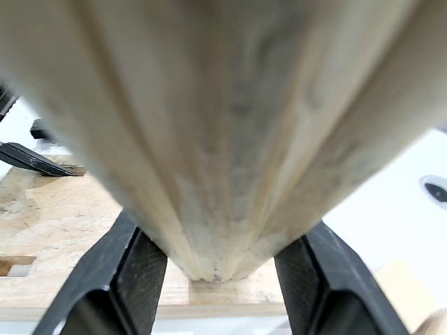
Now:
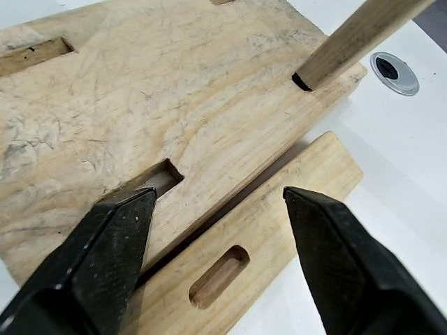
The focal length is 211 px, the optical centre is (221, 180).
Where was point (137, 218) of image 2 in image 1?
on the gripper
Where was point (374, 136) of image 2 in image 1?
out of view
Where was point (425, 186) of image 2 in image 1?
out of view
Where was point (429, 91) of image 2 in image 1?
out of view
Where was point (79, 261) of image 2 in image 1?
on the gripper
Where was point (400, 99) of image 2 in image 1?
out of view
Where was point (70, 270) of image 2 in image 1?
on the gripper
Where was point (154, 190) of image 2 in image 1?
on the gripper
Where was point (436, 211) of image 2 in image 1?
out of view
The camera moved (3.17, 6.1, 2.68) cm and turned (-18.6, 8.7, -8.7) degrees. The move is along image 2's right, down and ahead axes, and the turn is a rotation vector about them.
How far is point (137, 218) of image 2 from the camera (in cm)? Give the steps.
Same point in image 1: it moves with the camera, so can't triangulate
Depth by eye ≈ 8.0 cm
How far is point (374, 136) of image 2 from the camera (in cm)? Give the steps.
Same point in image 1: out of view, so can't triangulate
Depth by eye ≈ 18.4 cm
